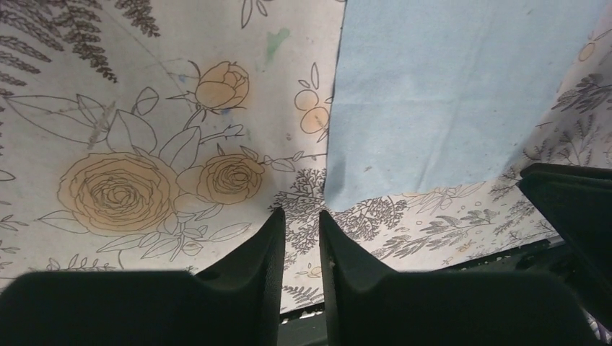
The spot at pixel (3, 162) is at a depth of 0.097 m.
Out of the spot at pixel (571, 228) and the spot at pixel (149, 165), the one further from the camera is the spot at pixel (571, 228).
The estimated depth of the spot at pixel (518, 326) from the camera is 0.030 m.
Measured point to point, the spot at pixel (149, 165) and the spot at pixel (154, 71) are 0.035 m apart.
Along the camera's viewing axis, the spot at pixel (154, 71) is 0.097 m out.
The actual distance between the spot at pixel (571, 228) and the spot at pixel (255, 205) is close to 0.174 m.
